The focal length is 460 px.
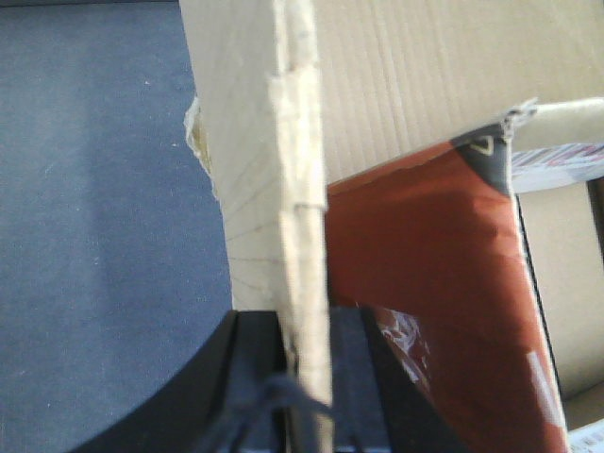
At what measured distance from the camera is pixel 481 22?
309mm

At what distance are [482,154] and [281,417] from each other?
75 mm

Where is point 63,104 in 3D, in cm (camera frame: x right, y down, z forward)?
(-32.0, -14.3, 66.3)

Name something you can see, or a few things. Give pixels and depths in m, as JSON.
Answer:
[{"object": "box", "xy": [249, 189], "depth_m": 0.118}]

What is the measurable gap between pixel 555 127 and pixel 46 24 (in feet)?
2.549

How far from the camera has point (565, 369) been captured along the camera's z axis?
285 mm

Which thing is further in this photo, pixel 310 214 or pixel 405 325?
pixel 405 325

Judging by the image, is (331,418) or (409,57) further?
(409,57)

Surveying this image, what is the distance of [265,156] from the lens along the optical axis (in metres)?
0.094

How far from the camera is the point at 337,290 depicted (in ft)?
0.751

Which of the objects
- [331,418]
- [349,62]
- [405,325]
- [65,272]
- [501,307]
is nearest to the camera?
[331,418]

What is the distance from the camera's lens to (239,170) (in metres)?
0.128

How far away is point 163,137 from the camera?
64.1 cm

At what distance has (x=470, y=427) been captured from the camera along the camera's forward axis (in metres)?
0.160

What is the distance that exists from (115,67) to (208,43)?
2.035 feet

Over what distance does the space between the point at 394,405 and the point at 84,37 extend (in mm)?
777

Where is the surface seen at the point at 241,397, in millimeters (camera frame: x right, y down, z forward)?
(-8, 32, 78)

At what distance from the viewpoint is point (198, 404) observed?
72mm
